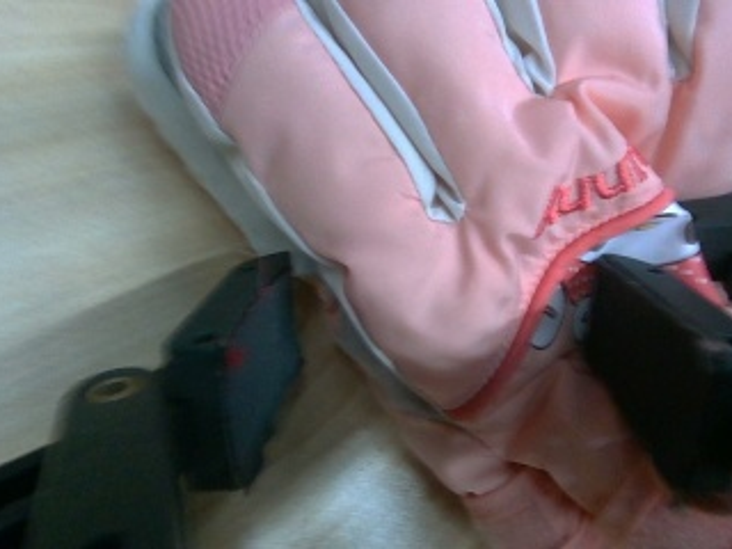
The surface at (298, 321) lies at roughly 106 mm from the camera.
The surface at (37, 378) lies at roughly 92 mm from the camera.
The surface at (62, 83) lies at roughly 107 mm from the camera.
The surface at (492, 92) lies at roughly 78 mm from the camera.
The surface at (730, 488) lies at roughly 64 mm from the camera.
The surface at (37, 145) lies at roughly 102 mm from the camera.
